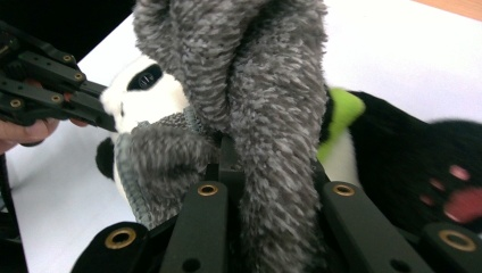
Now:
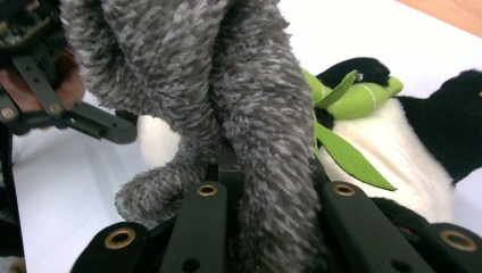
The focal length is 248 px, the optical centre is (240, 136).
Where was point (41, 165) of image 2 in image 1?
[37, 186]
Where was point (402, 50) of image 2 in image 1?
[364, 29]
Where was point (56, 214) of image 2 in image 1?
[54, 230]
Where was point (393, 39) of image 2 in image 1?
[355, 20]
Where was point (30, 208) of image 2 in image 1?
[30, 228]
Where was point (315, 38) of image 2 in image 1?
hidden
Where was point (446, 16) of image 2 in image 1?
out of view
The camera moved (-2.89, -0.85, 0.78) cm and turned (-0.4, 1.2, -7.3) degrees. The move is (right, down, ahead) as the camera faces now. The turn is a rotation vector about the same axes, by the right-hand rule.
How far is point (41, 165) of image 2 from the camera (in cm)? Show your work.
In image 1: (37, 186)
Lens distortion: small
Without the rotation = (37, 186) rotated by (0.4, -1.2, 7.3) degrees = (24, 158)
Disparity in x = 24 - 41 = -17 px
Pixels from centre = 24 - 240 = -216 px
Depth = (focal length · move right - pixels from centre · move ahead) / disparity = (248 · (-2.89) - (-216) · 0.78) / (-17) = (-716.72 - (-168.48)) / (-17) = -548.24 / (-17) = 32.2 cm
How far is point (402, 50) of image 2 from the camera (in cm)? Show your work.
In image 1: (364, 29)
Lens distortion: small
Without the rotation = (364, 29) rotated by (0.4, -1.2, 7.3) degrees = (370, 44)
Disparity in x = 370 - 402 = -32 px
Pixels from centre = 370 - 240 = 130 px
Depth = (focal length · move right - pixels from centre · move ahead) / disparity = (248 · (-2.89) - 130 · 0.78) / (-32) = (-716.72 - 101.4) / (-32) = -818.12 / (-32) = 25.6 cm
